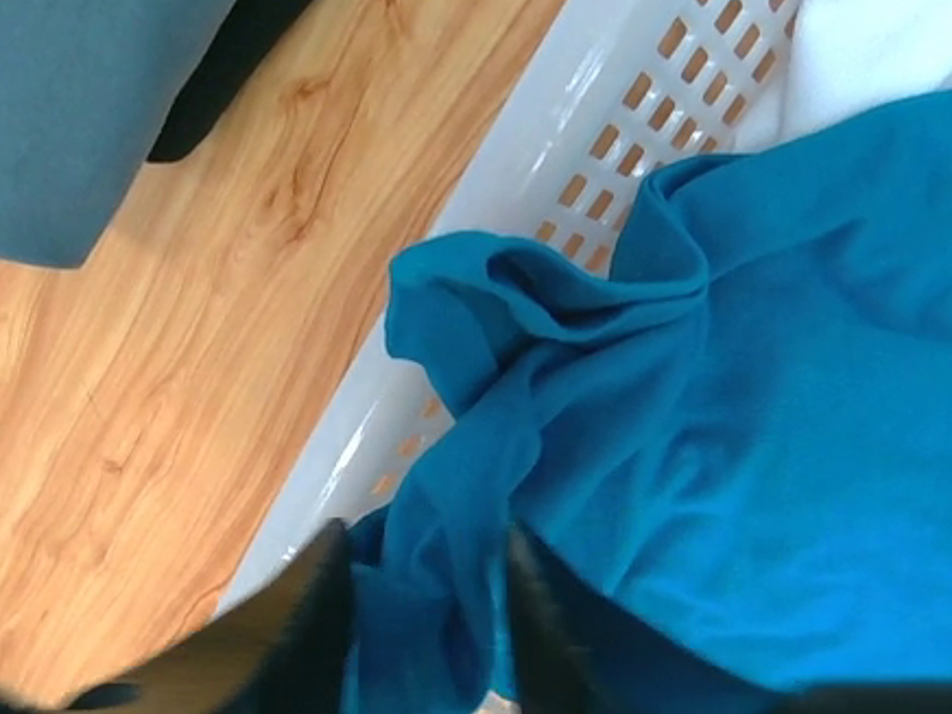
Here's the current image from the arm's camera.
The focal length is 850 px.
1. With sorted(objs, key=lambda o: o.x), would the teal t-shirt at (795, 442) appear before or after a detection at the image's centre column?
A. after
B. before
A
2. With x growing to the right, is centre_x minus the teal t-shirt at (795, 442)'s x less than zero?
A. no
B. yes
B
